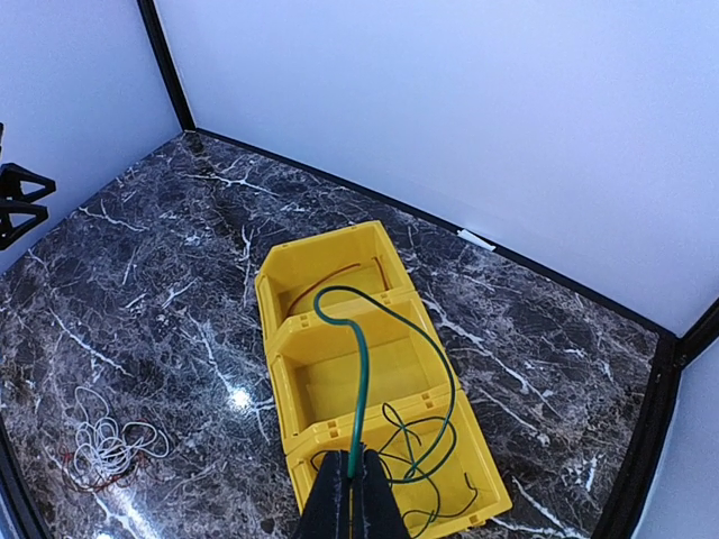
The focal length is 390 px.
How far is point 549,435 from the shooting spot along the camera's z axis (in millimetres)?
358

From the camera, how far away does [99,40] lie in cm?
65.0

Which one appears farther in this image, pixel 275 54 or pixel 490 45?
pixel 275 54

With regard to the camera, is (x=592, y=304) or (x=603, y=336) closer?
(x=603, y=336)

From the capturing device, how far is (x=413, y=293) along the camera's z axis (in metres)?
0.41

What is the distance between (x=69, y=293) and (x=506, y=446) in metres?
0.72

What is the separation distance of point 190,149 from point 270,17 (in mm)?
407

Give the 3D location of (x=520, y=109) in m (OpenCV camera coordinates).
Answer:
(0.205, -0.193, 0.402)

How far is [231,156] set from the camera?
780 mm

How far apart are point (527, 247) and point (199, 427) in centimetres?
50.8

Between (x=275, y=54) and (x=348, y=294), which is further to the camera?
(x=275, y=54)

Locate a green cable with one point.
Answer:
[362,371]

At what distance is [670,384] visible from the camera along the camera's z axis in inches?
14.93

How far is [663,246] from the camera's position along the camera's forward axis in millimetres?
371

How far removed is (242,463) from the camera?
37.6cm

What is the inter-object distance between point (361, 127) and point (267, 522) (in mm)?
564

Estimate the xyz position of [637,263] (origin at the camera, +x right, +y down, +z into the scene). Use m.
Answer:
(0.383, -0.010, 0.413)

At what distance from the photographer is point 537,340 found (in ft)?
1.43
